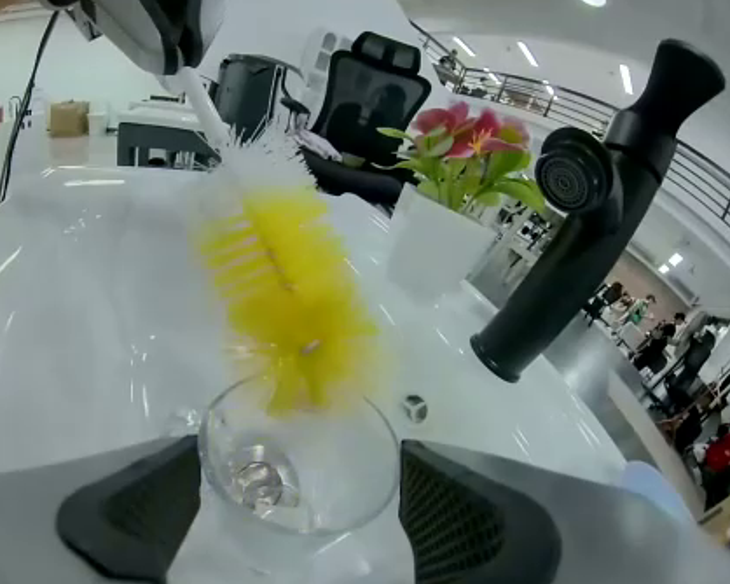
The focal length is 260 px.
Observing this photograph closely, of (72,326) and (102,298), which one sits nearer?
(72,326)

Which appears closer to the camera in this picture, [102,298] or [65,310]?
[65,310]

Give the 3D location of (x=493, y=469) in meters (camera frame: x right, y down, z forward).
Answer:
(0.037, 0.046, 0.062)

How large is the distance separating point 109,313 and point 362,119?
140.1 cm

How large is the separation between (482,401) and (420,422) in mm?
41

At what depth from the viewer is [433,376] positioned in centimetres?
16.9

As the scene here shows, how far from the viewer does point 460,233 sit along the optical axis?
0.188 metres

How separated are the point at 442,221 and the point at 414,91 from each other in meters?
1.415

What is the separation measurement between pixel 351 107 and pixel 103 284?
140.2 centimetres

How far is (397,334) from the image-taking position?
192mm

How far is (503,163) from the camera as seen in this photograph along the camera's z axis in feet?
0.580

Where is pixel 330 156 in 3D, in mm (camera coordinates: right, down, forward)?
(-125, -579, 1064)

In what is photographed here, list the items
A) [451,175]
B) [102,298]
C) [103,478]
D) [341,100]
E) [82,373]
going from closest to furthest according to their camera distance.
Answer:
[103,478]
[82,373]
[102,298]
[451,175]
[341,100]

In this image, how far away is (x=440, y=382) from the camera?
166mm

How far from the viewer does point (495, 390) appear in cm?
16.3

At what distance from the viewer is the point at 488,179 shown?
19.2 centimetres

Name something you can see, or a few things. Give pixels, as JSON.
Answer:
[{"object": "clear glass cup", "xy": [301, 453]}, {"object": "white-handled brush", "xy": [285, 292]}]

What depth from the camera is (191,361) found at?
6.08 inches
